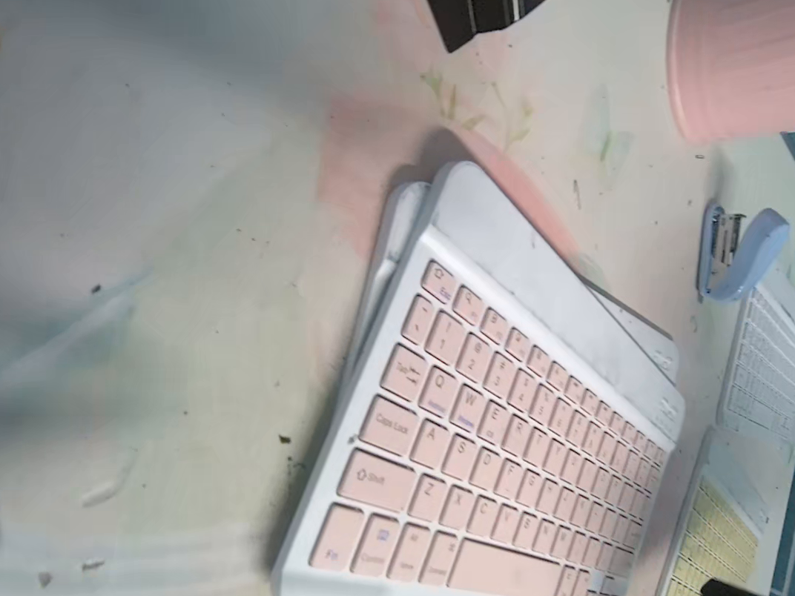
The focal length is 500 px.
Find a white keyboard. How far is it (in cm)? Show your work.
Position in the image: (772, 365)
Opposite edges: (755, 434), (788, 285)
Apparent span = sqrt((788 - 755)^2 + (434 - 285)^2) = 153 px
True span ≈ 14.2 cm
Distance = focal length * true span / apparent span = 500 * 14.2 / 153 = 46.4 cm
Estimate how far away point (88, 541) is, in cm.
11.9
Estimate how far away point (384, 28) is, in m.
0.153
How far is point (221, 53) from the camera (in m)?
0.124
